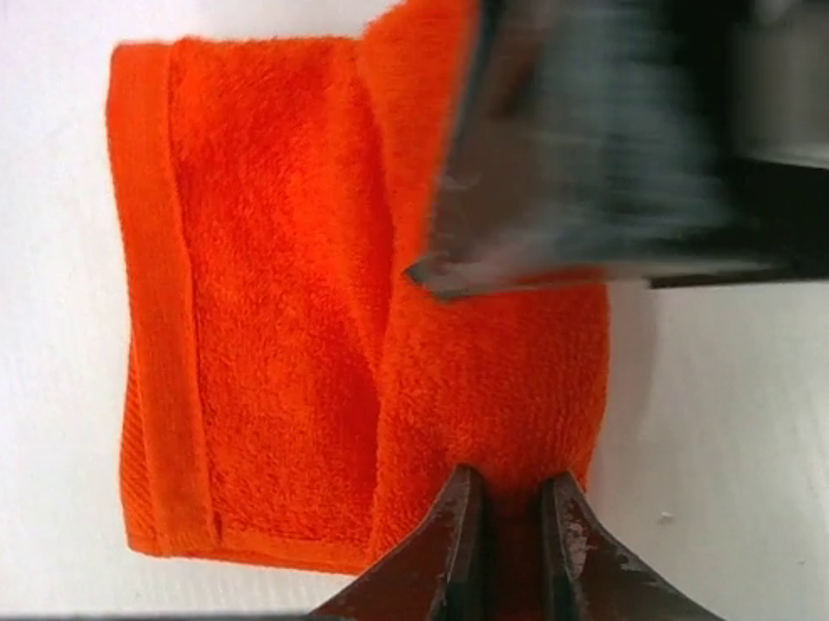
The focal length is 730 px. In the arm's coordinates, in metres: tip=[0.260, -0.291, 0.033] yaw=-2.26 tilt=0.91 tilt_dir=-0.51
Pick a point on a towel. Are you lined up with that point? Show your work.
Towel: at (288, 325)
Where the gripper would land if it went straight down: (514, 483)
Error right in the image ≈ -0.056 m
Error up in the image ≈ 0.035 m
Image right, in the arm's axes = (cos(yaw), sin(yaw)) = (cos(-2.26), sin(-2.26)) = (-0.636, -0.772)
Image up, in the arm's axes = (-sin(yaw), cos(yaw)) = (0.772, -0.636)
Move = error right × image right + error up × image up = -0.056 × (-0.636, -0.772) + 0.035 × (0.772, -0.636) = (0.063, 0.021) m
Target = tip + move = (0.260, -0.291) + (0.063, 0.021) = (0.323, -0.270) m
Length of the move = √(0.063² + 0.021²) = 0.066 m
Lined up (within 0.02 m)? 0.066 ≥ 0.02, so no
